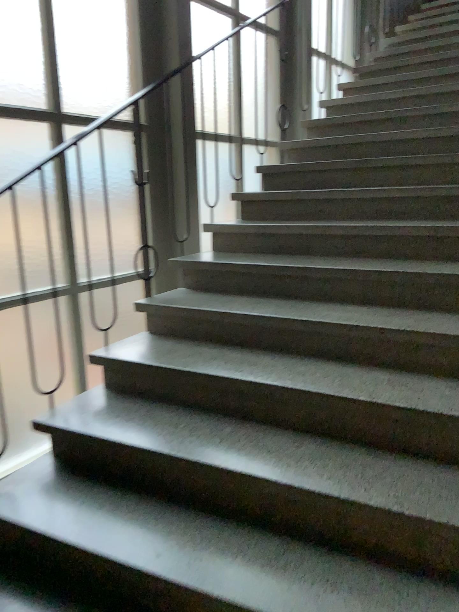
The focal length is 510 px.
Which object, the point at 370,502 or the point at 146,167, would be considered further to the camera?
the point at 146,167

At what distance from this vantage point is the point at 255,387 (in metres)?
1.77

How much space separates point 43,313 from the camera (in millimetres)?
2105

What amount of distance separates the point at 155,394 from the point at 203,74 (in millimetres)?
2249

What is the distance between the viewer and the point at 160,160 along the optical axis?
2.77 metres

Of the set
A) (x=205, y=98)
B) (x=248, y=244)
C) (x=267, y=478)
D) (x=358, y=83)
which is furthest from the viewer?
(x=358, y=83)

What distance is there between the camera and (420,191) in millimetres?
2592

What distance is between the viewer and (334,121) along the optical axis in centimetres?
353

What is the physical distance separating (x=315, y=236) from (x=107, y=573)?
1.77 meters

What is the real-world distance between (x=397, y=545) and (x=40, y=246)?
1.74 m

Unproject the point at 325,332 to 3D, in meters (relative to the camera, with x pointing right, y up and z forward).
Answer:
(0.37, -0.13, 1.95)

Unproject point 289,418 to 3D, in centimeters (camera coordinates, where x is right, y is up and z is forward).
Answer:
(21, -41, 175)

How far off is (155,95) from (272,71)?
5.66 feet

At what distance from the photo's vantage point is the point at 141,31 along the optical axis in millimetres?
2875

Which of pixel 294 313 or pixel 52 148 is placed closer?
pixel 294 313

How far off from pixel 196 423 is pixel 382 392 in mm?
650

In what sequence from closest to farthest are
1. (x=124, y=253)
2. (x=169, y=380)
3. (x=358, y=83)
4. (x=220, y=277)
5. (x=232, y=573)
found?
(x=232, y=573) < (x=169, y=380) < (x=220, y=277) < (x=124, y=253) < (x=358, y=83)

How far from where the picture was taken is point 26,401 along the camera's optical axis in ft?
6.72

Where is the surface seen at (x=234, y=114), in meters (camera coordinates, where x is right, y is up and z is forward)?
(0.04, 1.17, 3.25)

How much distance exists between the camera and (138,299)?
285cm

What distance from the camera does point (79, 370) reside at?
2096 mm

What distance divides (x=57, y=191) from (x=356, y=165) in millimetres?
1665
